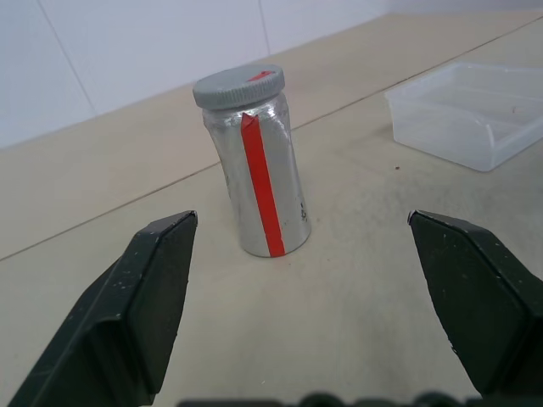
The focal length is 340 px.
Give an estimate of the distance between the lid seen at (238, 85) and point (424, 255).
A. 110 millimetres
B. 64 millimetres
A.
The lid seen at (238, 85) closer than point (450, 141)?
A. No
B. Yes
B.
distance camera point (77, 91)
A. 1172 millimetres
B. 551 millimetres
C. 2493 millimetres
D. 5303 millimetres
B.
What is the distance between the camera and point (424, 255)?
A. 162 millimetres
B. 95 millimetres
B.
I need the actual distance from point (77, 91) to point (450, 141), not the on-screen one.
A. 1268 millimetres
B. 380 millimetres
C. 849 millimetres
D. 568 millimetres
D.
